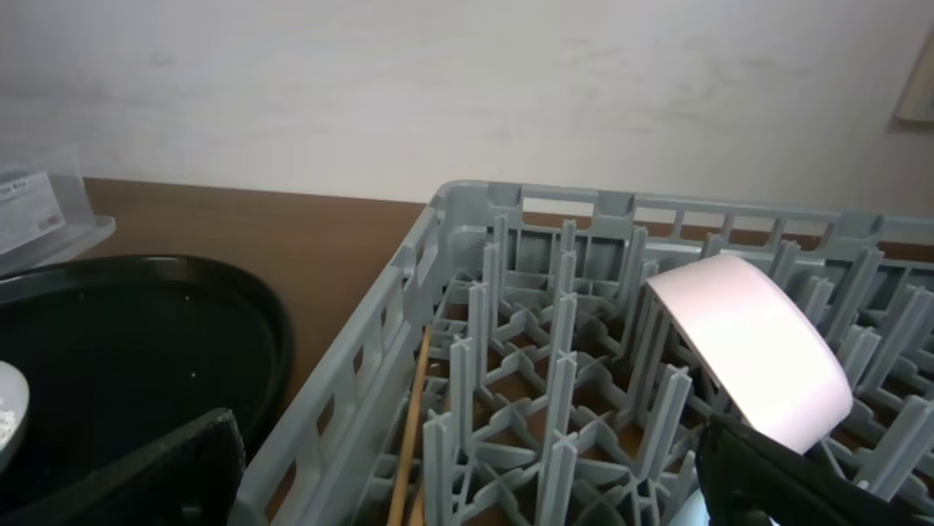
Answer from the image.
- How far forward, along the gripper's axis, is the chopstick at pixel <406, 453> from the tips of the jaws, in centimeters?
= 12.9
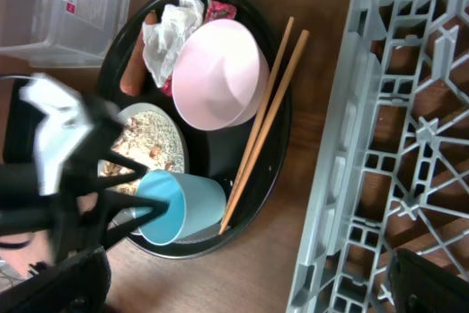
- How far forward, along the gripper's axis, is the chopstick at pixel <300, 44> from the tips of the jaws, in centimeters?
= 23.6
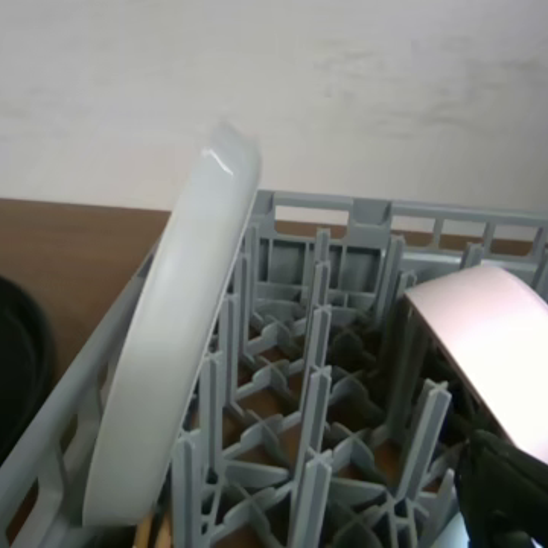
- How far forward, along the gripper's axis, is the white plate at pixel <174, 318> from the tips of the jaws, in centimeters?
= 5.0
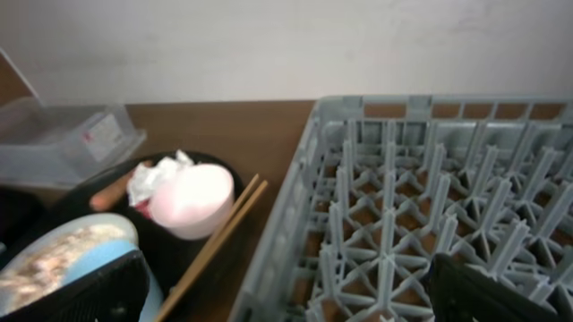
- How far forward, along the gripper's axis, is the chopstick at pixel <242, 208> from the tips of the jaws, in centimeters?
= 28.0
